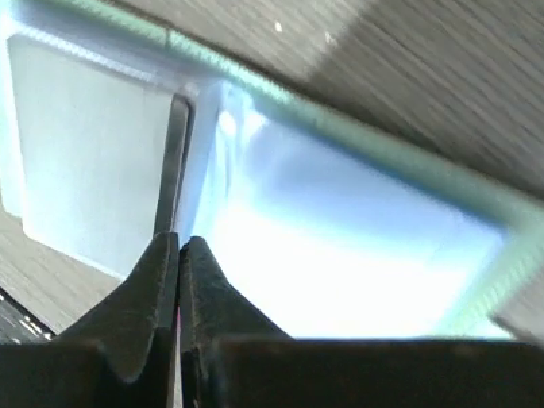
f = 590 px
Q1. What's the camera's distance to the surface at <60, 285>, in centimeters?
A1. 25.9cm

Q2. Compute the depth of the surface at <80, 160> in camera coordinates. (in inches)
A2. 6.6in

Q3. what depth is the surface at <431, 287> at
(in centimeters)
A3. 15.4cm

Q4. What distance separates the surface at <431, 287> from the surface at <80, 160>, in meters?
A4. 0.103m

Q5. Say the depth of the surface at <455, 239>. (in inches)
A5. 5.6in

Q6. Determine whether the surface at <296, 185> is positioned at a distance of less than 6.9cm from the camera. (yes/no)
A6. no

